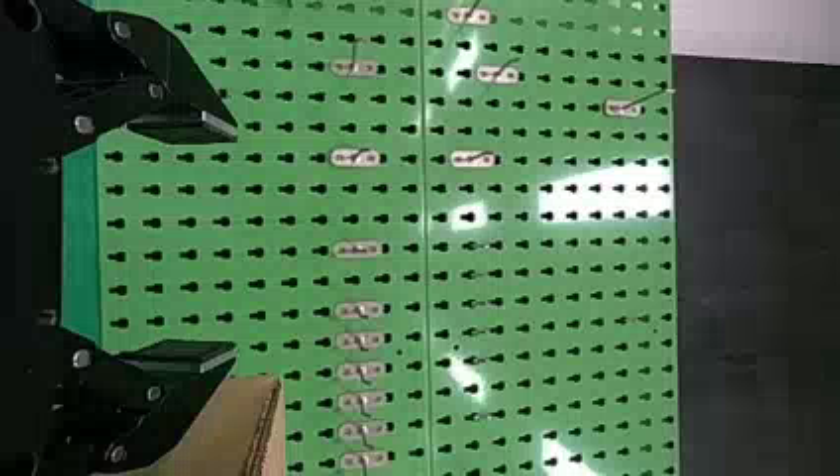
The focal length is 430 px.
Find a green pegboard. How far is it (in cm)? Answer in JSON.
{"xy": [518, 278], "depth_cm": 84.6}
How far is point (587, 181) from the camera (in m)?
0.868
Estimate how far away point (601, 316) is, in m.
0.885
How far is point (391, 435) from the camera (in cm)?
80.8
